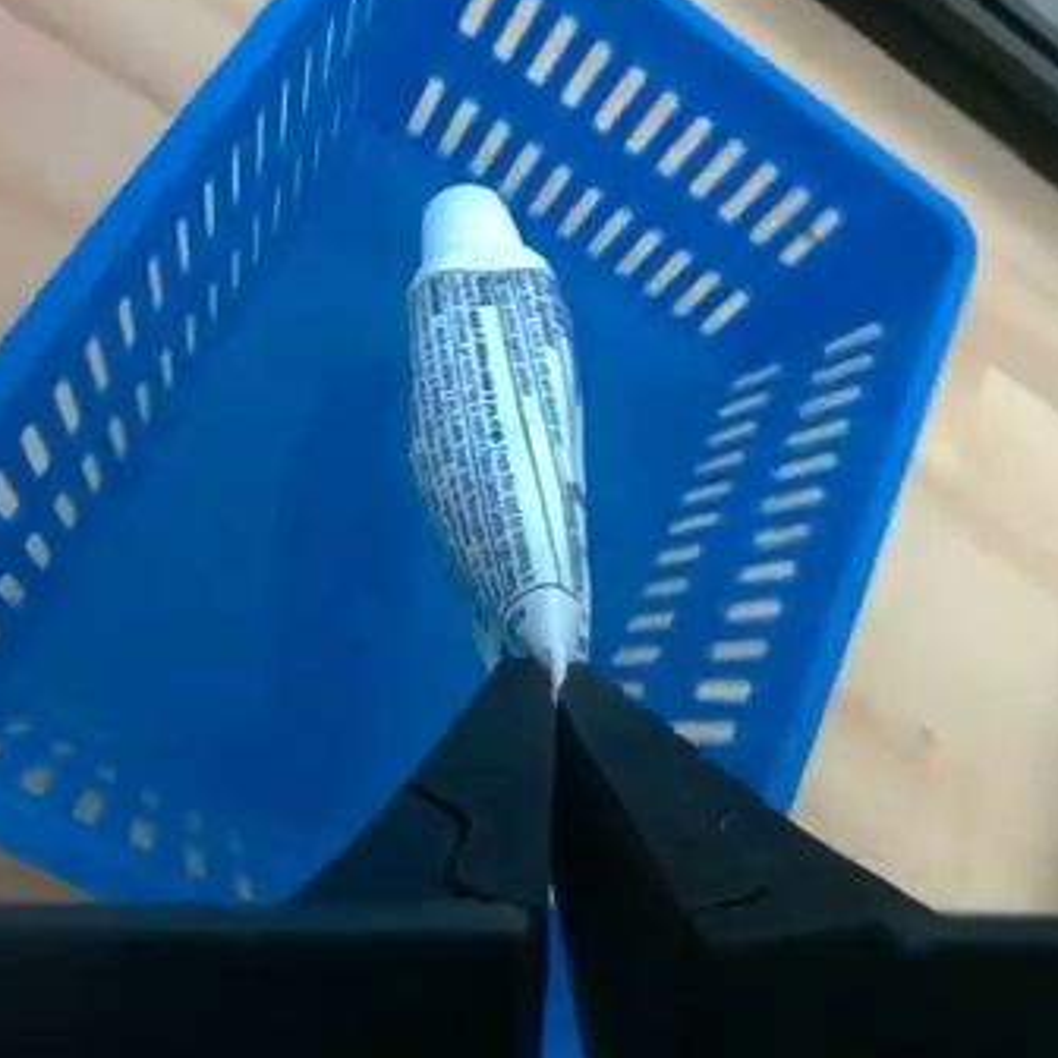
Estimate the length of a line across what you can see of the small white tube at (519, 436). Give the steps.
Actual span ~ 2.1 cm
Opposite edges: (412, 441), (579, 434)
Apparent span = sqrt((579 - 412)**2 + (441 - 434)**2) = 167 px
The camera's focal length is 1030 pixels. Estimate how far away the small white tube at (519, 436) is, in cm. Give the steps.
Distance = focal length * actual span / apparent span = 1030 * 2.1 / 167 = 13.0 cm
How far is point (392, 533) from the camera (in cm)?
18.4
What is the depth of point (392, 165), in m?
0.198
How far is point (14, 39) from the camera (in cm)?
18.5
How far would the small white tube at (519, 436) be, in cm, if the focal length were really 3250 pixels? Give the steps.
Distance = focal length * actual span / apparent span = 3250 * 2.1 / 167 = 40.9 cm
